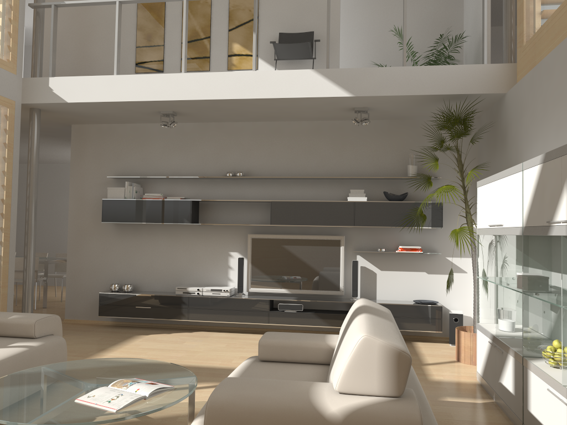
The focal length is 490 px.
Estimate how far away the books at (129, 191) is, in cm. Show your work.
Opposite edges: (129, 181), (129, 198)
True size ≈ 22.6 cm
Size in the image = 198 − 181 = 17 px
Depth = focal length × true size ÷ size in the image = 490 × 22.6 ÷ 17 = 651.4 cm
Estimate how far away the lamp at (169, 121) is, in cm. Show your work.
Opposite edges: (171, 111), (171, 128)
True size ≈ 20.7 cm
Size in the image = 128 − 111 = 17 px
Depth = focal length × true size ÷ size in the image = 490 × 20.7 ÷ 17 = 596.6 cm
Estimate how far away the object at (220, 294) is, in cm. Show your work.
Opposite edges: (202, 293), (234, 294)
True size ≈ 40.1 cm
Size in the image = √((234 − 202)² + (294 − 293)²) = 32 px
Depth = focal length × true size ÷ size in the image = 490 × 40.1 ÷ 32 = 614.0 cm
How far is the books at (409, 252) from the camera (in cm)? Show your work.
Opposite edges: (395, 251), (422, 252)
True size ≈ 32.5 cm
Size in the image = √((422 − 395)² + (252 − 251)²) = 27 px
Depth = focal length × true size ÷ size in the image = 490 × 32.5 ÷ 27 = 589.8 cm
